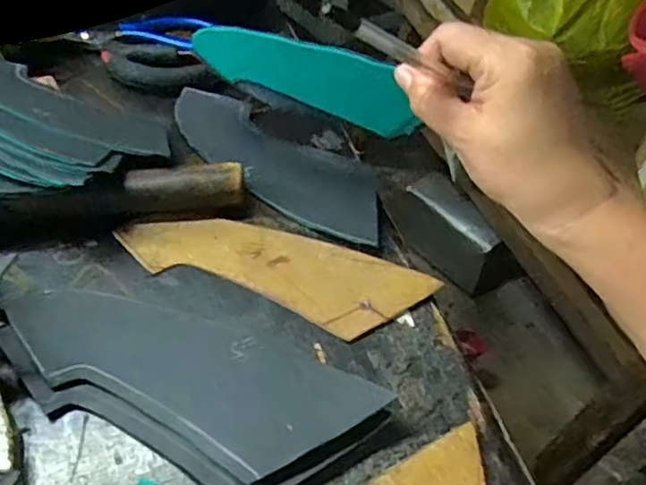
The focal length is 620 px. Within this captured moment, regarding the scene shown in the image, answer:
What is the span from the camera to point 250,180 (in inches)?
16.60

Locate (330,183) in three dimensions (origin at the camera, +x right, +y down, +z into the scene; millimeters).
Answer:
(5, -39, 420)

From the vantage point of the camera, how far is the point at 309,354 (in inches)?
12.99

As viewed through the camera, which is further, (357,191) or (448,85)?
(357,191)

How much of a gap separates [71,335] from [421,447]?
18.6cm

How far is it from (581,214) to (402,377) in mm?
119

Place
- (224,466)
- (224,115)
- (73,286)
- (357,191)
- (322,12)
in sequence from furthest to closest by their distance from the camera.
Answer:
(322,12) > (224,115) > (357,191) > (73,286) > (224,466)

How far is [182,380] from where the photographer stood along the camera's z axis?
314 millimetres

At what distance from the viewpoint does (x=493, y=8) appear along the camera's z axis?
3.120 ft

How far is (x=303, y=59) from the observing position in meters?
0.365

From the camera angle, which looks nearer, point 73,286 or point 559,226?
point 559,226

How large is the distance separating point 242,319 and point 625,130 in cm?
81.5

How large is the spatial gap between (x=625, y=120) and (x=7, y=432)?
36.77 inches

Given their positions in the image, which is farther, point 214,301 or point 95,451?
point 214,301

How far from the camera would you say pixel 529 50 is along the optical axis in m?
0.286

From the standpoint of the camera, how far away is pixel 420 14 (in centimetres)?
132.1

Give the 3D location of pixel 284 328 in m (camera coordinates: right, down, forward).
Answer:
(-0.021, 0.047, 0.341)

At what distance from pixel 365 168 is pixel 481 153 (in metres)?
0.137

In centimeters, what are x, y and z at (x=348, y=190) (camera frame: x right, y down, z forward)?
(1.7, -3.5, 41.5)

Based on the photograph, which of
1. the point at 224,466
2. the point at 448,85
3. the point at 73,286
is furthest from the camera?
the point at 73,286

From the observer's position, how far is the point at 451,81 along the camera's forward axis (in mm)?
312

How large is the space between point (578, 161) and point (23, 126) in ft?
1.063

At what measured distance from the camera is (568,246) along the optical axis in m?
0.299
